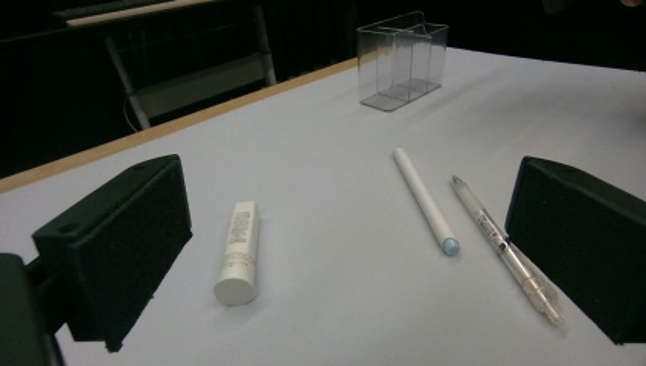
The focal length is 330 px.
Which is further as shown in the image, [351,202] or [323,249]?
[351,202]

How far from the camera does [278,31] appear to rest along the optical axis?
2366mm

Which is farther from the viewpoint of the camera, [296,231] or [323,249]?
[296,231]

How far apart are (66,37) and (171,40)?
0.88 m

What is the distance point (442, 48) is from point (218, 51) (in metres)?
1.90

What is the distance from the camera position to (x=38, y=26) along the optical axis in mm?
1210

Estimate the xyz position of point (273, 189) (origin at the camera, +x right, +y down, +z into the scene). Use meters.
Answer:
(-0.050, 0.006, 0.332)

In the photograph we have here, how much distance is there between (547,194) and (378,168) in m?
0.27

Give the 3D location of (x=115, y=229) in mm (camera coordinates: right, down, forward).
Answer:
(-41, 9, 64)

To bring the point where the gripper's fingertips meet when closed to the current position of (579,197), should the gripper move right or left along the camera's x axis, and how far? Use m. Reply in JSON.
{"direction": "right", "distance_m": 0.044}

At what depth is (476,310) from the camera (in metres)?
0.20

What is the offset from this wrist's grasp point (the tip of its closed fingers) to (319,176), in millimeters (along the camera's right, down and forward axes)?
(-14, -10, 232)

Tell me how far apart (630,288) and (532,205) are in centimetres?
2.5

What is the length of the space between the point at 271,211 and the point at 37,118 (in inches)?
72.06

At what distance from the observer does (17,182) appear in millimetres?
420

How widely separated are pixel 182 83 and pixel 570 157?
5.927ft

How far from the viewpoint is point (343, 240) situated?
266mm

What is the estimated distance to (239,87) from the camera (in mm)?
2088

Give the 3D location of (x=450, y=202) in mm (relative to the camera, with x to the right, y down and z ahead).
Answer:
(111, 16, 289)

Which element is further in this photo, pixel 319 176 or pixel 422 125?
pixel 422 125

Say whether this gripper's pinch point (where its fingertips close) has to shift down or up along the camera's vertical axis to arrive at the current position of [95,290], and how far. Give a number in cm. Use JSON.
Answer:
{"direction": "down", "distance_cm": 1.7}

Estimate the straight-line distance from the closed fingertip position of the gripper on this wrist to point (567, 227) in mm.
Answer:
59

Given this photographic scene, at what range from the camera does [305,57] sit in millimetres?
2611

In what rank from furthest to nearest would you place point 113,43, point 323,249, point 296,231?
point 113,43 → point 296,231 → point 323,249

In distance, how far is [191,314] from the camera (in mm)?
223

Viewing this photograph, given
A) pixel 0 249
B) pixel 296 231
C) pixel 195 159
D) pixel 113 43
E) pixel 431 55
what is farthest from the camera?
pixel 113 43

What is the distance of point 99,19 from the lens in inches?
43.22
